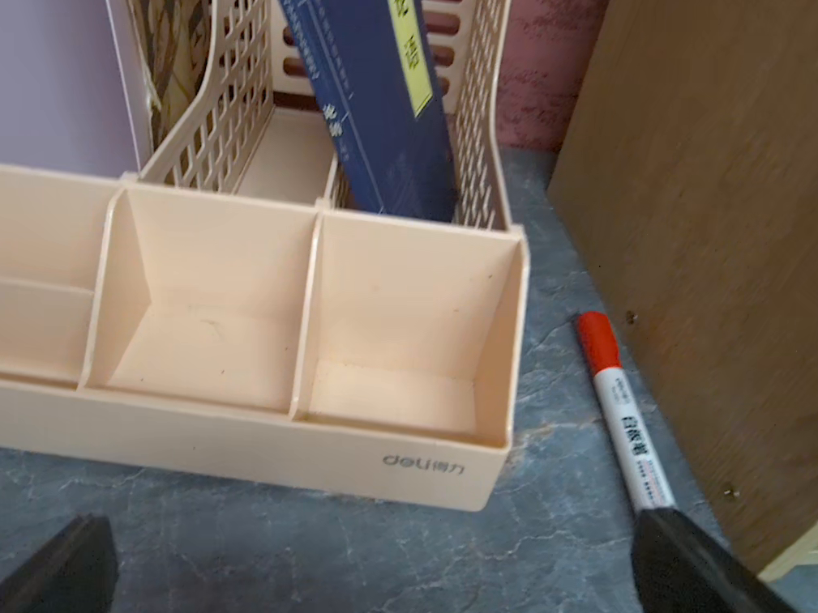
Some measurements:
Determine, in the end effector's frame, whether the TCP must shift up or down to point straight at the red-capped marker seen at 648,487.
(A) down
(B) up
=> A
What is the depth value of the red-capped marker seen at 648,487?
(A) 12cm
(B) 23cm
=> B
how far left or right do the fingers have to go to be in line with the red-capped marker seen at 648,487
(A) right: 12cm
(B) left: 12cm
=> A
